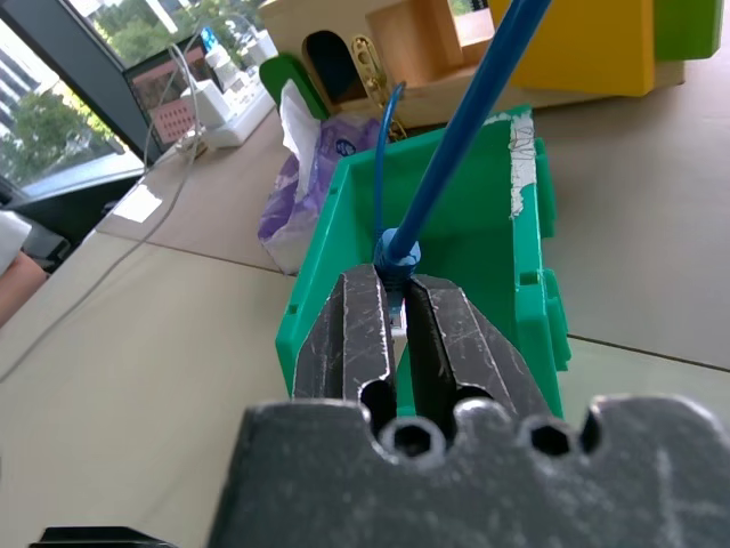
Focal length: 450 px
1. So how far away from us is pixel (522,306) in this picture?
157 mm
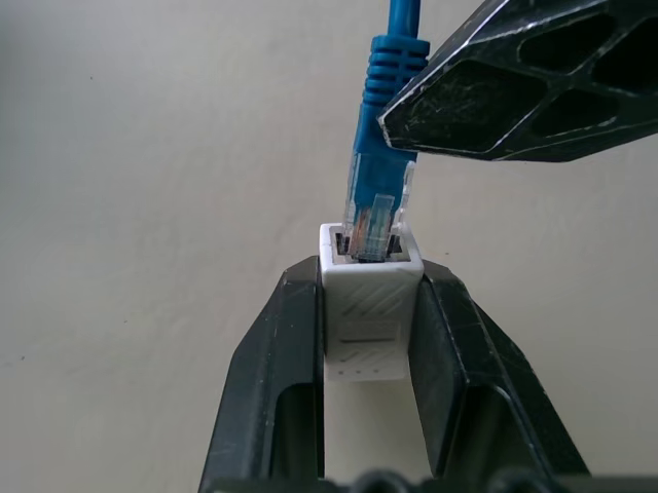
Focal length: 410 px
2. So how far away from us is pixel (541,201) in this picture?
129 mm
